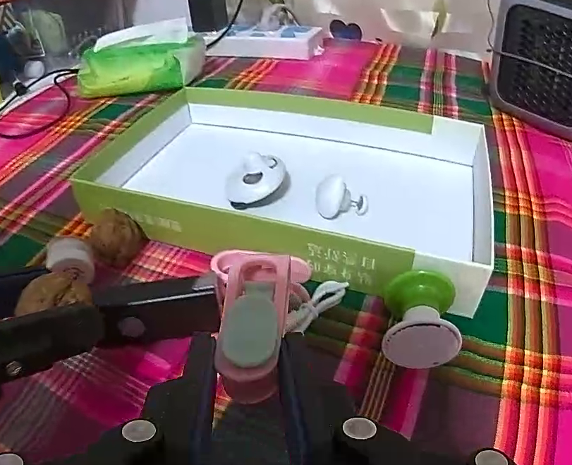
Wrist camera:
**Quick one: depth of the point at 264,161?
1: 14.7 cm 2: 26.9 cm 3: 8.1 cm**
2

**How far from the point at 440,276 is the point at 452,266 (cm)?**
0.7 cm

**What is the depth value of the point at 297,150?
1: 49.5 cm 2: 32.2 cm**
2

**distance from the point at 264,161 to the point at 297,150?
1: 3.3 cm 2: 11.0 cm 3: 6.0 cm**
3

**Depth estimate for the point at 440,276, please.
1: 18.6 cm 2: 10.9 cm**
1

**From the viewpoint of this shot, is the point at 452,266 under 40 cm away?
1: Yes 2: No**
1

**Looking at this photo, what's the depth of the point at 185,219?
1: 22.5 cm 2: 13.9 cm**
1

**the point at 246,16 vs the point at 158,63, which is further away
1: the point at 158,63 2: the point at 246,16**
2

